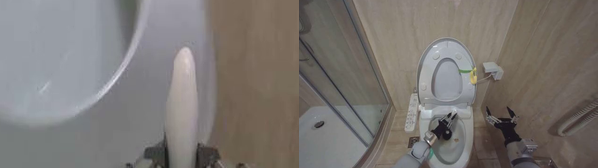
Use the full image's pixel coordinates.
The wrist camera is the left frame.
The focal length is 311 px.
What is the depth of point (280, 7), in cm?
58.6
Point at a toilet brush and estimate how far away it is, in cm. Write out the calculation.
Pixel: (181, 103)
Opposite edges: (165, 119), (197, 119)
Size in pixels = 197 − 165 = 32 px
Physical size ≈ 1.9 cm
Distance = focal length × physical size ÷ size in pixels = 311 × 1.9 ÷ 32 = 18.5 cm
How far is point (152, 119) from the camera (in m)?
0.305
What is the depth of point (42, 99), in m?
0.294
